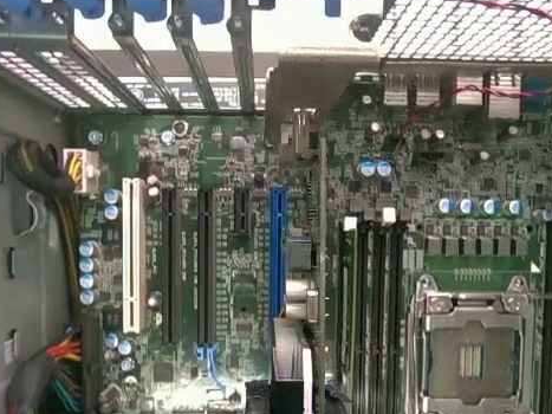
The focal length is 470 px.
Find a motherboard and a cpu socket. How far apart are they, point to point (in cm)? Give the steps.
Motherboard: at (471, 230), depth ≈ 27.2 cm
Cpu socket: at (468, 380), depth ≈ 27.4 cm
Difference in the image plane ≈ 8.9 cm
Depth difference = 27.4 - 27.2 = 0.2 cm
Distance = sqrt(difference in the image plane^2 + depth difference^2) = sqrt(8.9^2 + 0.2^2) = 8.9 cm
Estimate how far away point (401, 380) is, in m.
0.274
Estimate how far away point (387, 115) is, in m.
0.265
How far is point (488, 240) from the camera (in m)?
0.266
